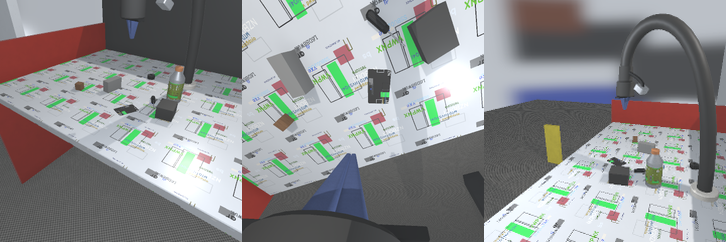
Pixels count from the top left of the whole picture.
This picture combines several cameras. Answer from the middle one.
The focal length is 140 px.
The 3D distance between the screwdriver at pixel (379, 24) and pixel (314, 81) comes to 0.194 metres.
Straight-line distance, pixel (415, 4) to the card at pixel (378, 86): 0.169 metres.
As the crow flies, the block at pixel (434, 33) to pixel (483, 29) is 0.121 metres.
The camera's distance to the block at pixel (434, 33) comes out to 0.237 metres.
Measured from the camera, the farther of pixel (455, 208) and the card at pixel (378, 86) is pixel (455, 208).
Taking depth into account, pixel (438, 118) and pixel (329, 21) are 0.343 metres apart.
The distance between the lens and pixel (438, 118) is 0.374 metres.
